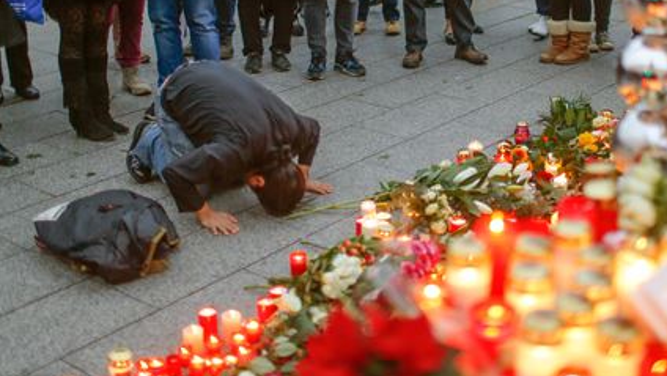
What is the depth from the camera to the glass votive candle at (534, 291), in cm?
220.7
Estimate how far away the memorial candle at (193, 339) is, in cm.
340.8
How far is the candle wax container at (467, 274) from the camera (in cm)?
236.9
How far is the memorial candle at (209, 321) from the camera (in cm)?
348.2
